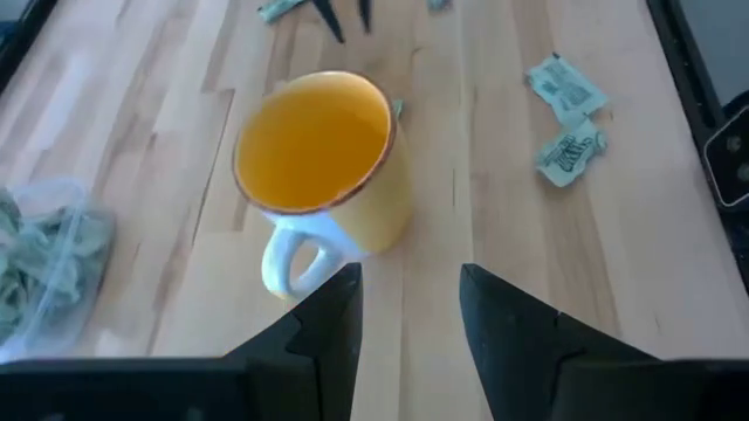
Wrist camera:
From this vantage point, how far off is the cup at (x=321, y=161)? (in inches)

9.1 in or so.

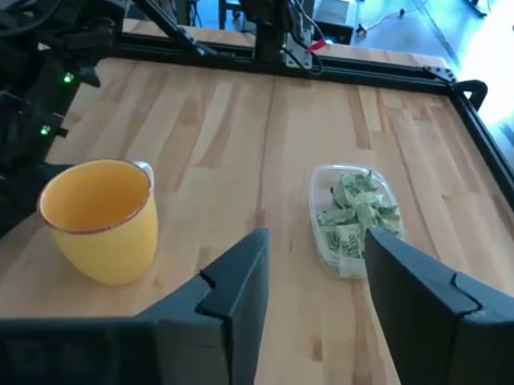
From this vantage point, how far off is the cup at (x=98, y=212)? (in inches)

13.5 in or so.

